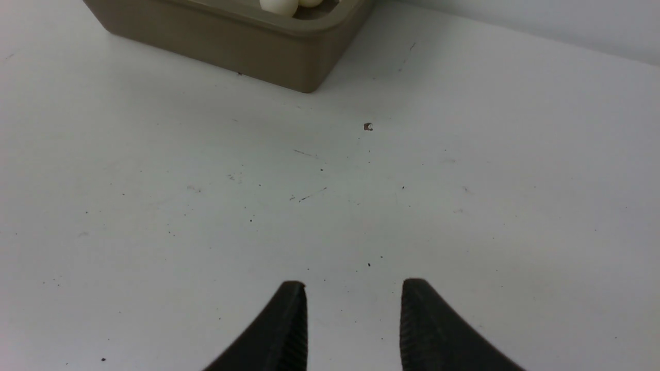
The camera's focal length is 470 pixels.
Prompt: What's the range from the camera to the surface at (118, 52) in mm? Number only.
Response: 468

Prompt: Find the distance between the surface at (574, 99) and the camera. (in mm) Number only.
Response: 443

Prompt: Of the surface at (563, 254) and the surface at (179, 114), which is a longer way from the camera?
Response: surface at (179, 114)

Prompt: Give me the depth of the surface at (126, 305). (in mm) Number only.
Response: 307

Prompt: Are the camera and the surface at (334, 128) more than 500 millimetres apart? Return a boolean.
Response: False

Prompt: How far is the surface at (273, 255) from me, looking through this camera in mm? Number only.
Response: 333

